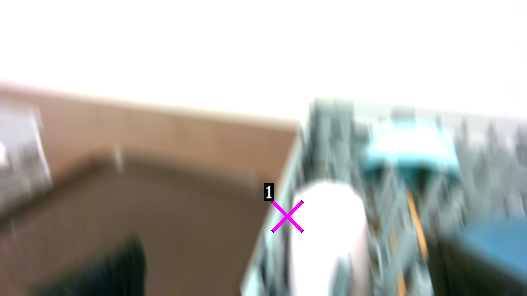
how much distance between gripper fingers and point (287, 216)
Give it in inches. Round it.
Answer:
6 inches
